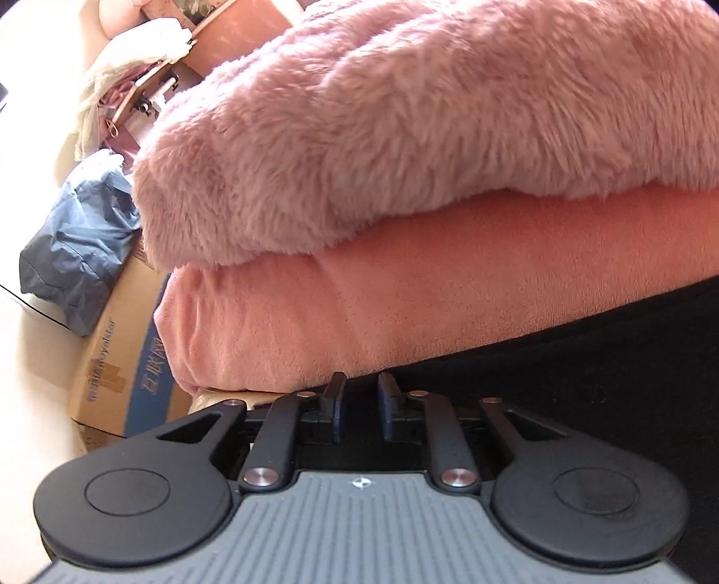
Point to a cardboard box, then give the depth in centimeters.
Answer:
(113, 373), 67.7 centimeters

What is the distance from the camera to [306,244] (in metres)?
0.181

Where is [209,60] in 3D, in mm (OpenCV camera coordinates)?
(-686, -1078, 1112)

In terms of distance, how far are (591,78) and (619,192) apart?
56 millimetres

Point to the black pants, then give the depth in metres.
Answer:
(584,360), 0.121 metres

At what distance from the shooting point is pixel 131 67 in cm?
65.1

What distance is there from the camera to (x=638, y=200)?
114 millimetres

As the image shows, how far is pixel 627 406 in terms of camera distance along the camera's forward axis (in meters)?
0.102

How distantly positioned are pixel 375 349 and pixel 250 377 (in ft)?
0.361

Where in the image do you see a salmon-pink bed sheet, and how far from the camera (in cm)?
(360,306), 19.0 cm

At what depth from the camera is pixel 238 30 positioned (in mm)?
991

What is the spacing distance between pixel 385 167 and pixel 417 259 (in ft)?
0.170

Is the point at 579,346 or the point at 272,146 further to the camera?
the point at 272,146

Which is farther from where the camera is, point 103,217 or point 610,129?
point 103,217

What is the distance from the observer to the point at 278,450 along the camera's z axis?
0.070m

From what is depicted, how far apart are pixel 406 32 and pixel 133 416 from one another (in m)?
0.962

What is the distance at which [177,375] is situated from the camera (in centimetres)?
29.3

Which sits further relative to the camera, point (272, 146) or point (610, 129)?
point (272, 146)

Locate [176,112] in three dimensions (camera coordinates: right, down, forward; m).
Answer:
(-0.126, -0.127, 0.176)

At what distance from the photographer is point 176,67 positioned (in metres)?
1.031

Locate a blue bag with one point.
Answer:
(77, 252)

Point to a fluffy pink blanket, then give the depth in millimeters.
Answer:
(405, 135), 129 millimeters
